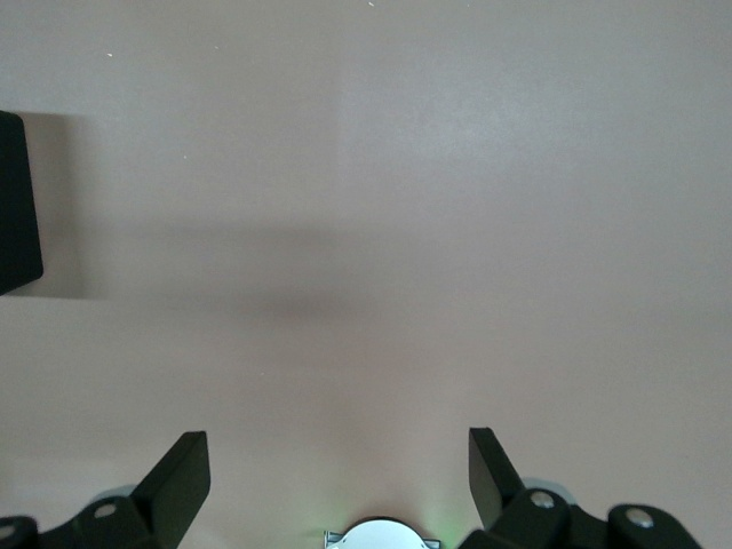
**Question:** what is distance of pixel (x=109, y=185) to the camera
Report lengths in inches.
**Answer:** Approximately 23.7 in

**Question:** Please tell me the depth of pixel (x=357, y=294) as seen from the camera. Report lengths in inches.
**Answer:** Approximately 24.6 in

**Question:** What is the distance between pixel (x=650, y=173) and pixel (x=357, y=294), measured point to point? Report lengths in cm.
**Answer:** Approximately 41.7 cm

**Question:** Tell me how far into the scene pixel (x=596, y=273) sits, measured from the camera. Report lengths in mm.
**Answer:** Approximately 604 mm

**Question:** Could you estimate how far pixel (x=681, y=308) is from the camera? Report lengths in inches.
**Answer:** Approximately 24.0 in

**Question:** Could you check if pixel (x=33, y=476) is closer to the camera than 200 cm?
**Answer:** Yes

